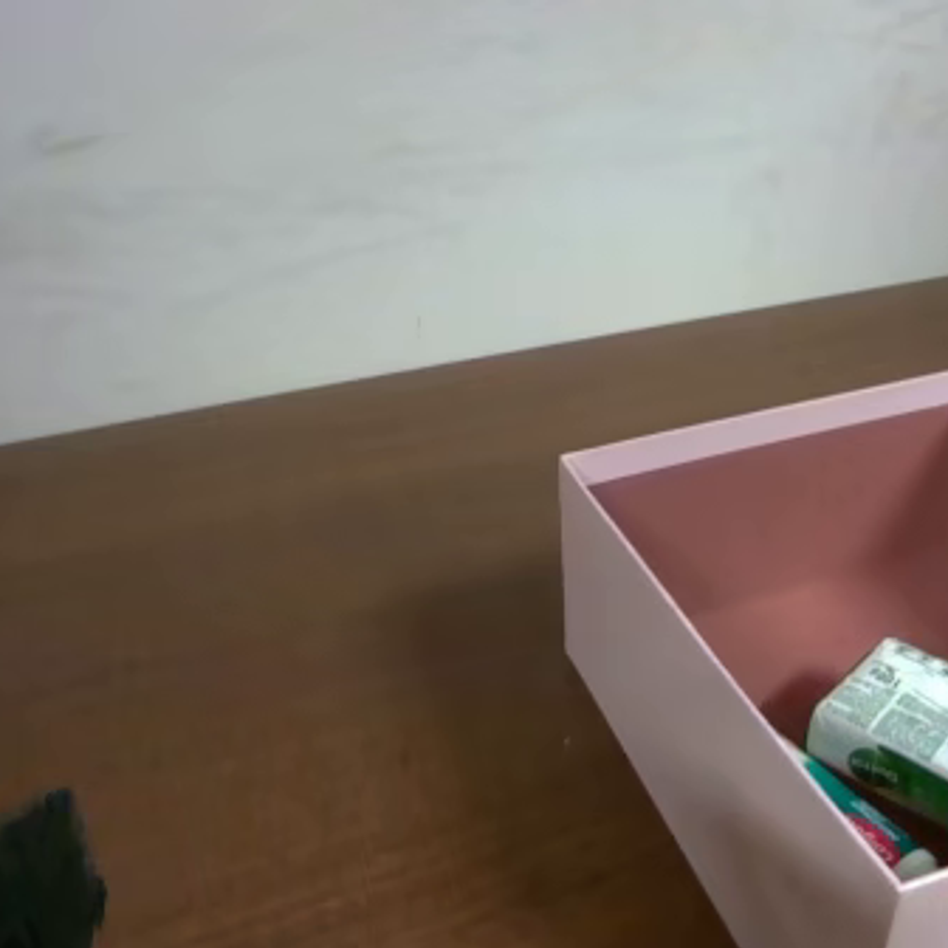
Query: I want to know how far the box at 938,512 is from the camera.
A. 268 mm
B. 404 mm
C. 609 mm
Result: B. 404 mm
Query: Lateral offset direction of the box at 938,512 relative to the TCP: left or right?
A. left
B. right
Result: B. right
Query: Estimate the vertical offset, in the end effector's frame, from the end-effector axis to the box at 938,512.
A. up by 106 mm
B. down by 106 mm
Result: B. down by 106 mm
